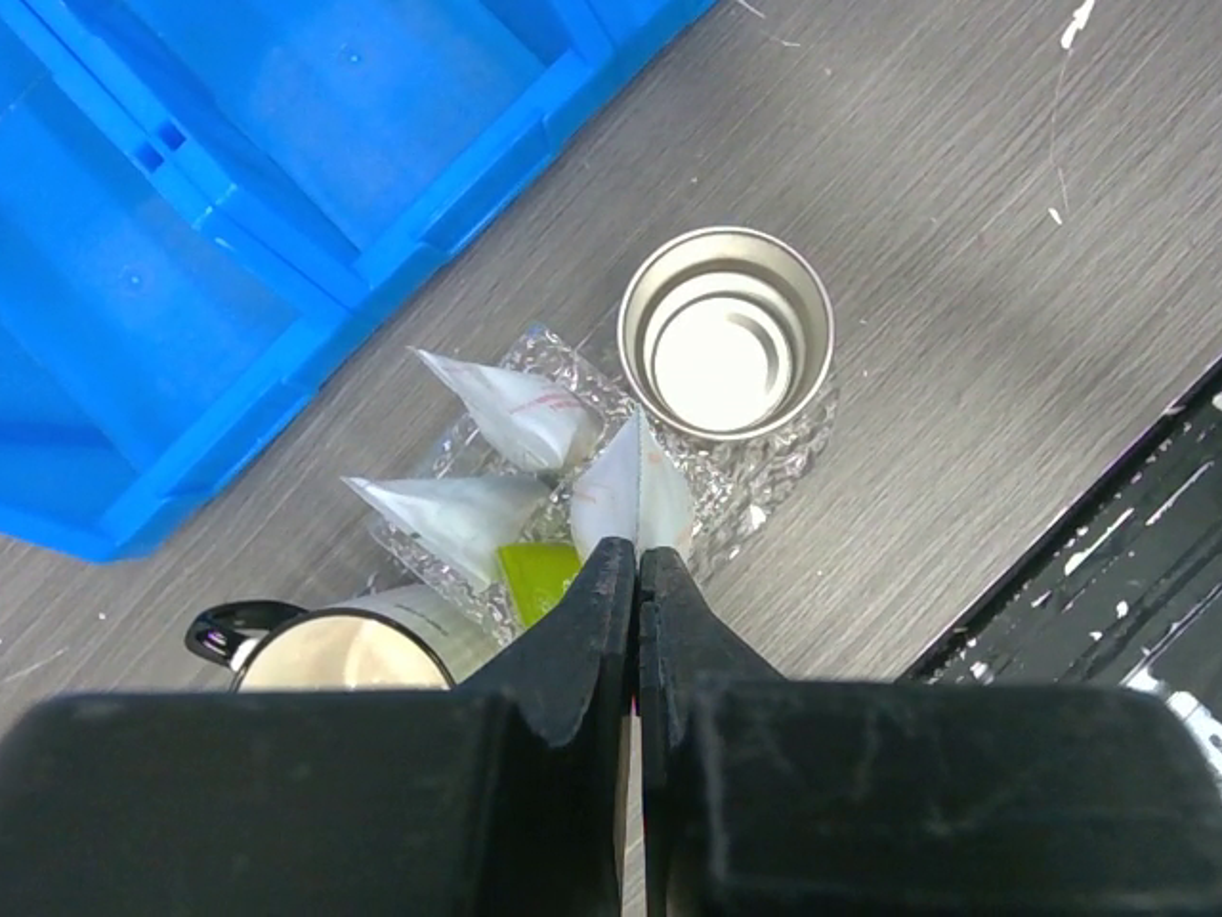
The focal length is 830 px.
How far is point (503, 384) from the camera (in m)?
0.25
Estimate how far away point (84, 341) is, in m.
0.41
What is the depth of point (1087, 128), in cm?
37.1
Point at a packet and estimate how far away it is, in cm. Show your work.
Location: (537, 421)
Edge pixels: (479, 428), (526, 372)
Size in pixels = sqrt((526 - 479)^2 + (428 - 372)^2) = 73 px
Real size ≈ 2.2 cm
Distance = focal length * real size / size in pixels = 830 * 2.2 / 73 = 25.0 cm
